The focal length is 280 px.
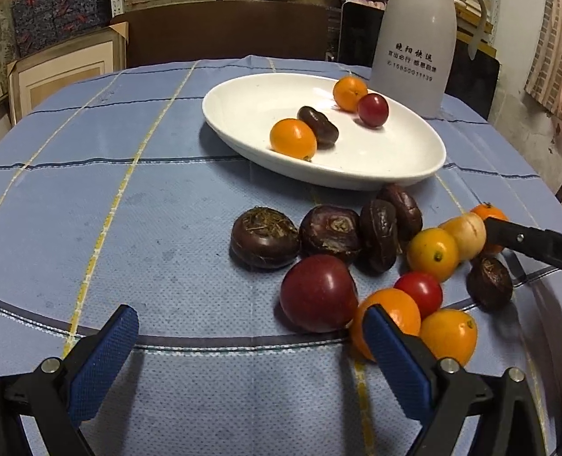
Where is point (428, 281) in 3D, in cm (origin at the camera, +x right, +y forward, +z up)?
(8.4, 13.9, -2.9)

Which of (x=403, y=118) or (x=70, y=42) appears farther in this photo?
(x=70, y=42)

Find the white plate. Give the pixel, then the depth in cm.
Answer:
(245,116), 28.4 cm

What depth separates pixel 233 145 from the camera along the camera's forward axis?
20.6 cm

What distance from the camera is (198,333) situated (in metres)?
0.130

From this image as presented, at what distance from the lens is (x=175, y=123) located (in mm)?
283

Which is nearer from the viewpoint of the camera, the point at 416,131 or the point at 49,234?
the point at 49,234

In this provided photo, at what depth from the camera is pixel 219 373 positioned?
11.7 centimetres

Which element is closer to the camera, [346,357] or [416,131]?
[346,357]

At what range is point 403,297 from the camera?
4.87 inches

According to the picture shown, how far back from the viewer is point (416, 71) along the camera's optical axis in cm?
34.7

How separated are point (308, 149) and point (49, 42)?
4.710ft

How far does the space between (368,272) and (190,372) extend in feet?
0.395

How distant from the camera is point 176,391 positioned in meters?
0.107

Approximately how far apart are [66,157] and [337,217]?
28.0cm

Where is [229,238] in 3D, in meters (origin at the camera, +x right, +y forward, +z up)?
(-0.033, 0.176, -0.007)

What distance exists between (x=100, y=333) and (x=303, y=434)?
0.320 feet

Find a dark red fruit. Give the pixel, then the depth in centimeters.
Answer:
[319, 293], 11.9 centimeters

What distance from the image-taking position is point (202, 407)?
0.341ft

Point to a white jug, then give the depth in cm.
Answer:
[416, 31], 30.5 cm
